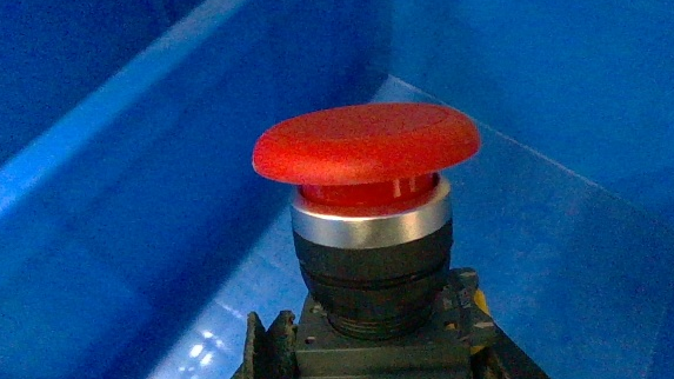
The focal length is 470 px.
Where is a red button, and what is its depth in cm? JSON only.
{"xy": [391, 147], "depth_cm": 6.9}
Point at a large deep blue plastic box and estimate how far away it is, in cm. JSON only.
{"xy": [521, 27], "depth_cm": 30.9}
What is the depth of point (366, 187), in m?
0.074
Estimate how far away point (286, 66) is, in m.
0.276
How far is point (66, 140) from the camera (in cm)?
17.0
